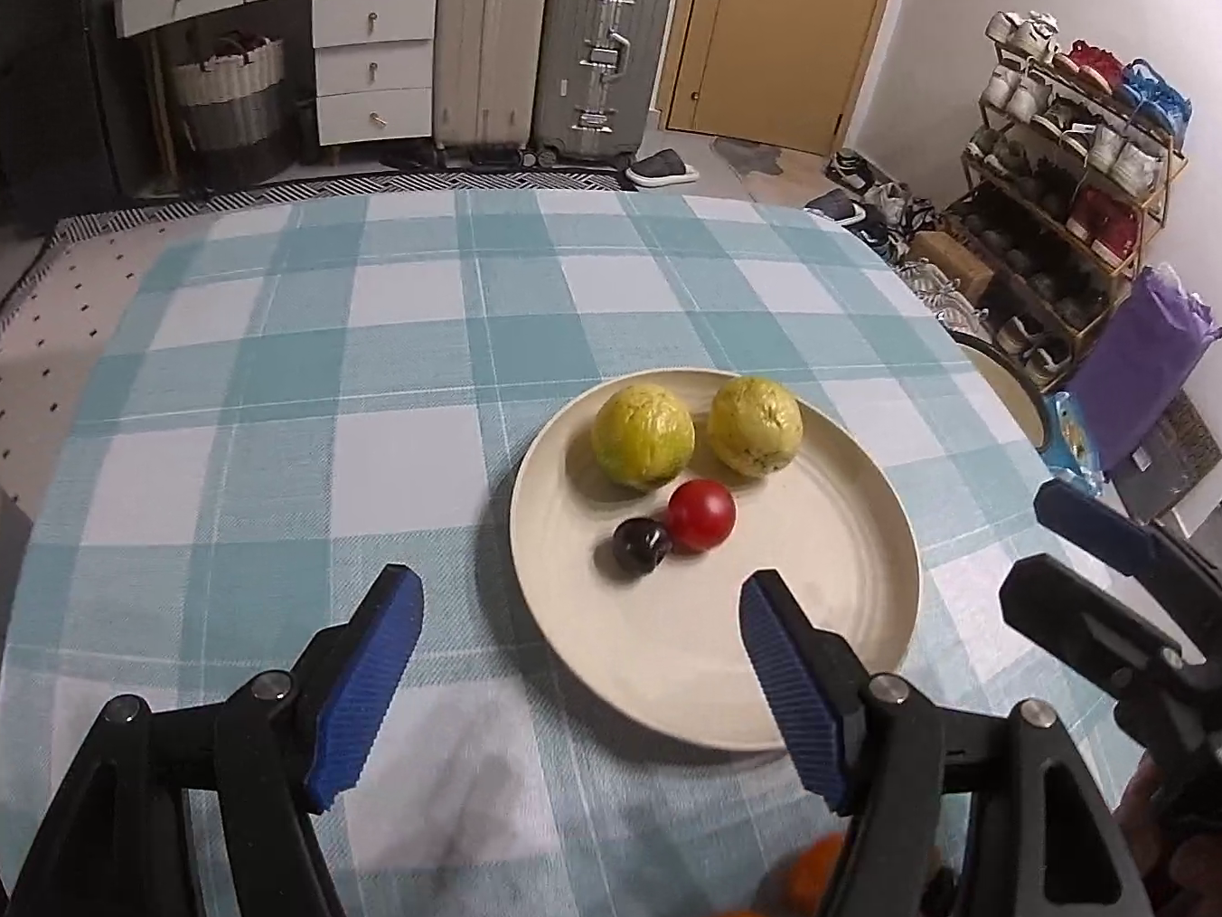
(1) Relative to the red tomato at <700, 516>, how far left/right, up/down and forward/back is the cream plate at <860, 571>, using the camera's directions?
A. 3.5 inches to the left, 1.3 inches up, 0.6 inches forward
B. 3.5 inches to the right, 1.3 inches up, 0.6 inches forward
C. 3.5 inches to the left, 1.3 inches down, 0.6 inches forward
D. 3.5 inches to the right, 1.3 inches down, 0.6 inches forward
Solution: D. 3.5 inches to the right, 1.3 inches down, 0.6 inches forward
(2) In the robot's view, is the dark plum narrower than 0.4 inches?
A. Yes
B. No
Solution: B. No
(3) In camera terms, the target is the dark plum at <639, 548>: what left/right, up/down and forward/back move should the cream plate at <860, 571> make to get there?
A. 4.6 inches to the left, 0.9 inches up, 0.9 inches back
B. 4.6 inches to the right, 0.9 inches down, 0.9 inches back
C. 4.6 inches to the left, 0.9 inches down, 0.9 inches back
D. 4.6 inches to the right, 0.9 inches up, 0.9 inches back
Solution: A. 4.6 inches to the left, 0.9 inches up, 0.9 inches back
